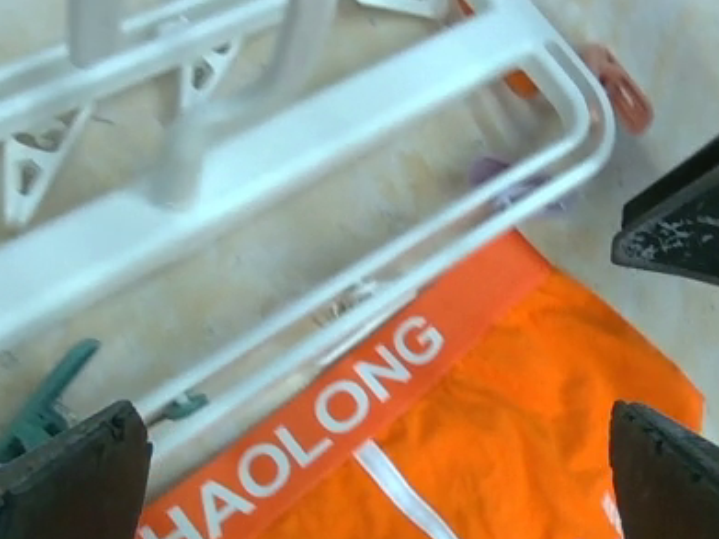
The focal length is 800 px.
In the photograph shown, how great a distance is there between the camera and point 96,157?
0.952 feet

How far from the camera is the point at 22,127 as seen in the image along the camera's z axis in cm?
26.5

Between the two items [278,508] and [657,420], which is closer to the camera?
[657,420]

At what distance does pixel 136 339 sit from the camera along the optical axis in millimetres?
280

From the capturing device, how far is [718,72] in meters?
0.42

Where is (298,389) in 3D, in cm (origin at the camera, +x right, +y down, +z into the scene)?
(-2.3, 4.5, 29.7)

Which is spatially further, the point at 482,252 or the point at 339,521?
the point at 482,252

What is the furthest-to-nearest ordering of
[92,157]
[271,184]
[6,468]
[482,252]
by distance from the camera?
[482,252] → [92,157] → [271,184] → [6,468]

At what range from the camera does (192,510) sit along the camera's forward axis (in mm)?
259

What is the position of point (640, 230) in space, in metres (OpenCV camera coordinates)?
(0.107, -0.014, 0.301)

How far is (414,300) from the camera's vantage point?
1.040 feet

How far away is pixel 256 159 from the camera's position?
26.6cm

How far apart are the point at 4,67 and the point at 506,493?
23.2cm

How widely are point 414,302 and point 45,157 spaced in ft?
0.48

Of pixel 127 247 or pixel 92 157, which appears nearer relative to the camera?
pixel 127 247

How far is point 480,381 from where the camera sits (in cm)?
31.9

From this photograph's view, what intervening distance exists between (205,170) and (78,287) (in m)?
0.05

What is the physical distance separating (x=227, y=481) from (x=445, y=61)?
0.578ft

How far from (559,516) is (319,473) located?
0.329 ft

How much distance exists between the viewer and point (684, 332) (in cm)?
37.3

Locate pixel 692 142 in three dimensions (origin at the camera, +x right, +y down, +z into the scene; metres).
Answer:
(0.169, -0.064, 0.403)

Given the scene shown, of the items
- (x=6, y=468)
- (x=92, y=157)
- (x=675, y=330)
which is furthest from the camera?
(x=675, y=330)
